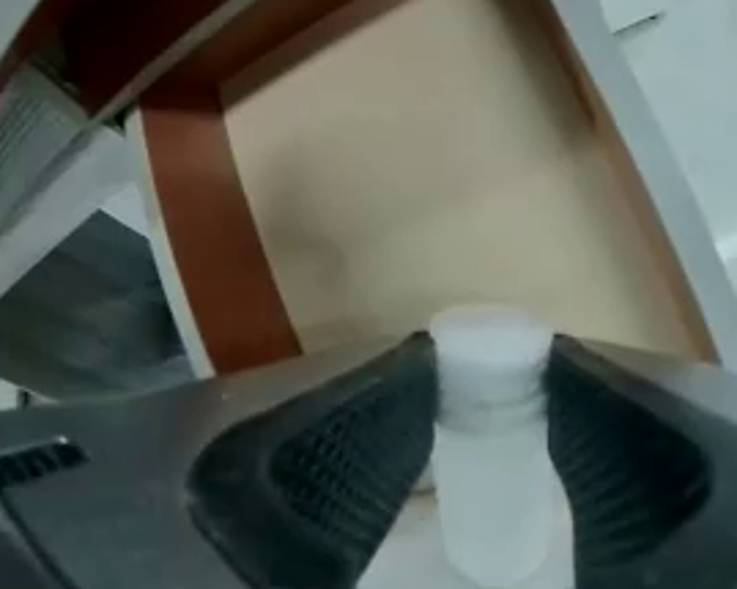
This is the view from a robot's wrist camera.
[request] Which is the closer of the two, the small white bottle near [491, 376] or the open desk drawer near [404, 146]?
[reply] The small white bottle is nearer.
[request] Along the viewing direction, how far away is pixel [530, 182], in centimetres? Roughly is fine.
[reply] The camera is 15 centimetres from pixel [530, 182].
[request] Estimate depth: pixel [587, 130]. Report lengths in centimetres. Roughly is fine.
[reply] I'd say 13 centimetres.
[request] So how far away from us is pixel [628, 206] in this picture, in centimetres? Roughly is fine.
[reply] About 13 centimetres.
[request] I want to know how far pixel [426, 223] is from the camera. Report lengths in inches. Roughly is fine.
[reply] Pixel [426, 223] sits about 7 inches away.
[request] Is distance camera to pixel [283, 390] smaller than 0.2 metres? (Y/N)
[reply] Y
